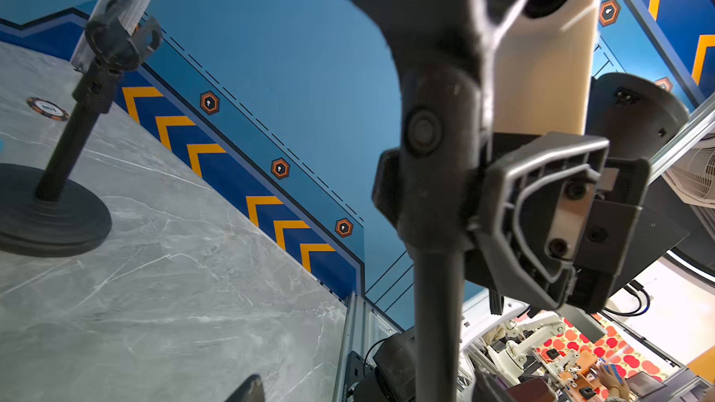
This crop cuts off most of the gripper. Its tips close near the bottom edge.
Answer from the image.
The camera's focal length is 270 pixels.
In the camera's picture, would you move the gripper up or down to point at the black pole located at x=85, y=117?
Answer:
Go up.
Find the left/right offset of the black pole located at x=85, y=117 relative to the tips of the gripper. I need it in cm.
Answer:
Just about 26 cm to the left.
